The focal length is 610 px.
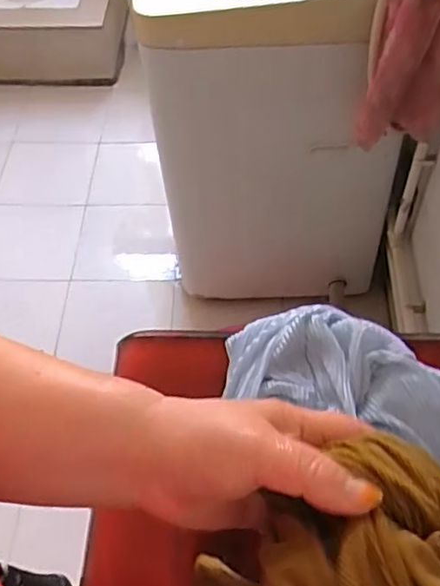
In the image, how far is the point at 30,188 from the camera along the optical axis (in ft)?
6.70

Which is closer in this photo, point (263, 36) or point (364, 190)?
point (263, 36)

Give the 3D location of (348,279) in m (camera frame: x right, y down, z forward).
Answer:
(0.327, -0.035, 1.552)

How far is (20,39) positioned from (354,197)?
1.40 m

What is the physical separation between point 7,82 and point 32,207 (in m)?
0.57

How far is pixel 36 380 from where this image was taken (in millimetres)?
318

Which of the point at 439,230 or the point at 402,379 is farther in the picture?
the point at 439,230

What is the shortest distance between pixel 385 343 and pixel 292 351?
3.59 inches

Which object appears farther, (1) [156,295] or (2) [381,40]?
(1) [156,295]

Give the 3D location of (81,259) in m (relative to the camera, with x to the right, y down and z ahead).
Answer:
(-0.431, -0.104, 1.903)

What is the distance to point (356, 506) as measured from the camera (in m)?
0.27

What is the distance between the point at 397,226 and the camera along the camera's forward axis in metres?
1.33

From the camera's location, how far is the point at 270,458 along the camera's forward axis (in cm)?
28.3

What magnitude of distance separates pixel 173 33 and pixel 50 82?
1381 mm

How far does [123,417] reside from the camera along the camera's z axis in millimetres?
314

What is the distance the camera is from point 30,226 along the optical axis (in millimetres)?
1984

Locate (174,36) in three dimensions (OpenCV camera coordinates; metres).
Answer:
(-0.075, -0.421, 1.010)

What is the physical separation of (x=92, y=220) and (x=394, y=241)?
37.65 inches

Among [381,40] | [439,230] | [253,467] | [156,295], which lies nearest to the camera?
[253,467]

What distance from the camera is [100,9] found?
2116 mm

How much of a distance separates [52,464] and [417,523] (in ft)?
0.58

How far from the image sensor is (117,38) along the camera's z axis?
2.11 meters

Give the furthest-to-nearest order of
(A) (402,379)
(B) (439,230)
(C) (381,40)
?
1. (B) (439,230)
2. (C) (381,40)
3. (A) (402,379)
